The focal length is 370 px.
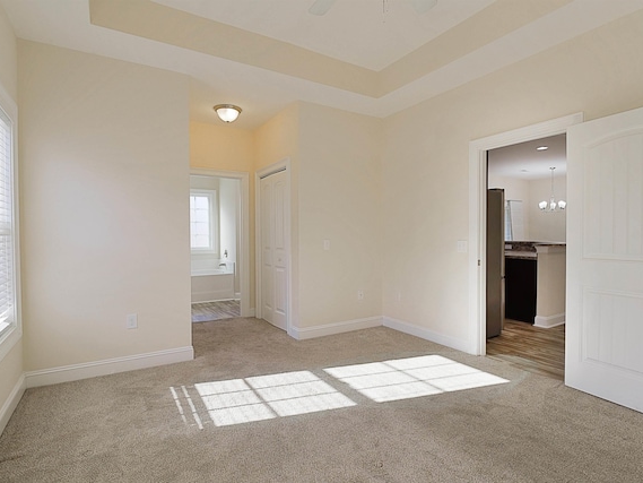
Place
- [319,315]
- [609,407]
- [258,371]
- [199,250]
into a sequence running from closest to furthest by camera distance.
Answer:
[609,407] → [258,371] → [319,315] → [199,250]

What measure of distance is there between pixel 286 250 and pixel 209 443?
8.82 ft

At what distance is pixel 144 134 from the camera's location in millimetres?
3391

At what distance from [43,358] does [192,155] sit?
295cm

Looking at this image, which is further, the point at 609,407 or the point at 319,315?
the point at 319,315

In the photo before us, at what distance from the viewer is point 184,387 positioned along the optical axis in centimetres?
297

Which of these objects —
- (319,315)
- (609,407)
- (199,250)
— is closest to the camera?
(609,407)

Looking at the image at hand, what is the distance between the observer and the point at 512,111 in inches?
134

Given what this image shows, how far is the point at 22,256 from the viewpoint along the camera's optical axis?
292 cm

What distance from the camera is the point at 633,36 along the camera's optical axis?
260 cm

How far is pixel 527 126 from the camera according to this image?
327cm

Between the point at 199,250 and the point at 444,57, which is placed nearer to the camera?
the point at 444,57

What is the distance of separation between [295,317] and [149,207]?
78.7 inches

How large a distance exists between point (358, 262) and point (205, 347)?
209 centimetres

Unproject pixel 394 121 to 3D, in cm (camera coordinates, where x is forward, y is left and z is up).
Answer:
(472, -93, 151)

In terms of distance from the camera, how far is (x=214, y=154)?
517 cm

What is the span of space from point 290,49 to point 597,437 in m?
3.85

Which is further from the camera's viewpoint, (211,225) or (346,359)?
(211,225)

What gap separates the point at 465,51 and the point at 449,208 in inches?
59.3

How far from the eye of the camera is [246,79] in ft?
12.2

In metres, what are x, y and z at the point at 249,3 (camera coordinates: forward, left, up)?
(3.01, 0.58, 1.90)

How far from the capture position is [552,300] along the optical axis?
487cm

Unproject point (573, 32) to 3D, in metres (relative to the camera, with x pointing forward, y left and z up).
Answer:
(2.84, -1.91, 1.59)
